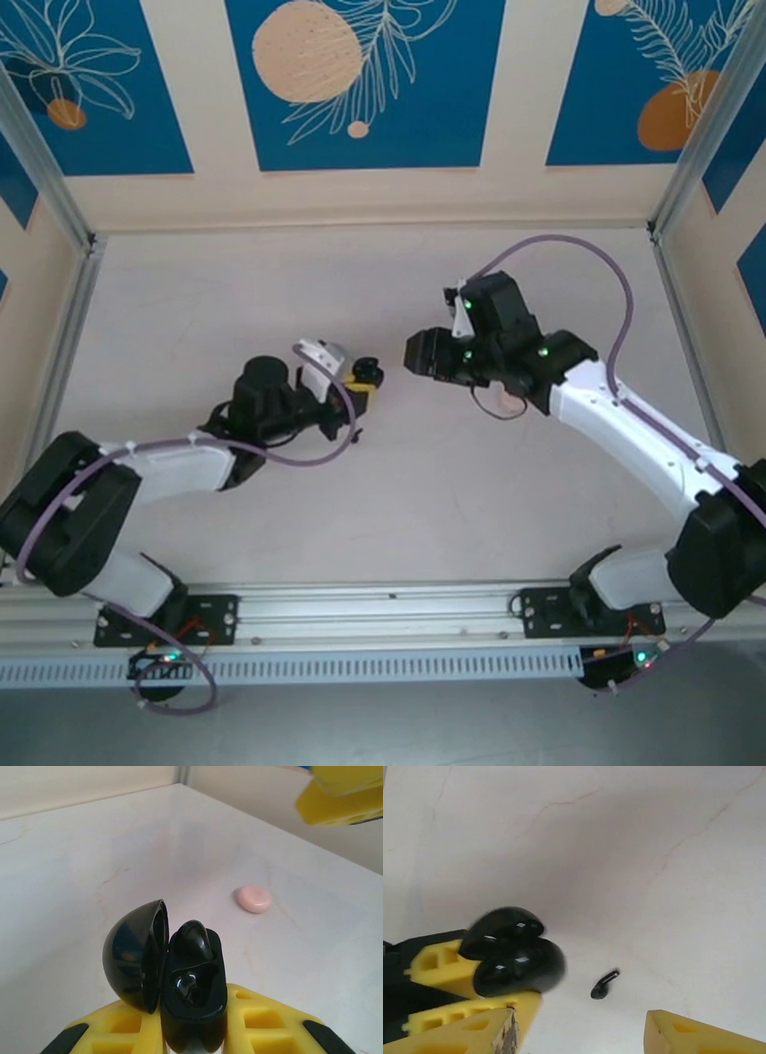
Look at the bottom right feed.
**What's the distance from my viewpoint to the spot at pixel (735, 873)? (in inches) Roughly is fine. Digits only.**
10

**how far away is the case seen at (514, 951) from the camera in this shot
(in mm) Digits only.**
159

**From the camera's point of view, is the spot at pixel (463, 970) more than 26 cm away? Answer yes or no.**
no

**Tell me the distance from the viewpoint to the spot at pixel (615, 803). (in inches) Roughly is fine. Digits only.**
13

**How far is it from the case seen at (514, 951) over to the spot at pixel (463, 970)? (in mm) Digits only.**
38

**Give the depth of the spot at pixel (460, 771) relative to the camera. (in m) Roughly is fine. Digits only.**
0.47

